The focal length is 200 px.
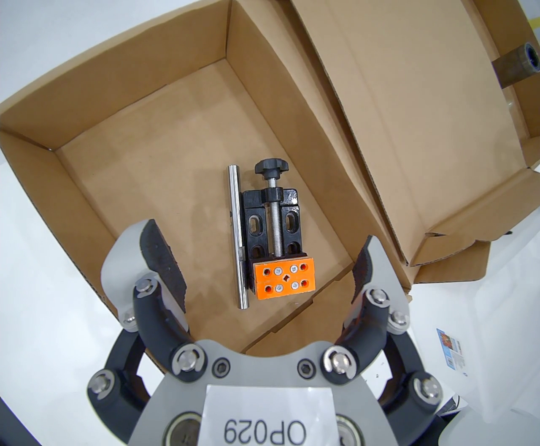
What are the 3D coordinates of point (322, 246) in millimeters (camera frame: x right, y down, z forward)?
(73, 25, 243)

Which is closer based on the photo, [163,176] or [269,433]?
[269,433]

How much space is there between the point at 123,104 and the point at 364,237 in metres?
0.278

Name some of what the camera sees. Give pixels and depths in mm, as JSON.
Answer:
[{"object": "small vise", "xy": [274, 237], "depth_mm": 198}, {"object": "steel rod", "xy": [237, 237], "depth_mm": 208}]

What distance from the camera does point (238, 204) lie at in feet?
0.687

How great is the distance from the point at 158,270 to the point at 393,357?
0.106m

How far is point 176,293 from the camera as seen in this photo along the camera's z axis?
100 millimetres

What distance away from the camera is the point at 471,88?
22.1 cm

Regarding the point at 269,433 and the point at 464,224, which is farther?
the point at 464,224

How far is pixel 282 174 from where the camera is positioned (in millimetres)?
233

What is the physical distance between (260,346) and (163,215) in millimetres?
176

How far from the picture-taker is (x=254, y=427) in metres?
0.048

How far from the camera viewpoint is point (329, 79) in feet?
0.544

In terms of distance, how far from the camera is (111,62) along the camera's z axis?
0.489ft

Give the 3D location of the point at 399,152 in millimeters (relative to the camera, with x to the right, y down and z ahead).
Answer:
(147, -78, 209)

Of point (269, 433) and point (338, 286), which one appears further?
point (338, 286)

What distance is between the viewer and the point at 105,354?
7.79 inches

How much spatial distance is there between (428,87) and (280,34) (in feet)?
0.590
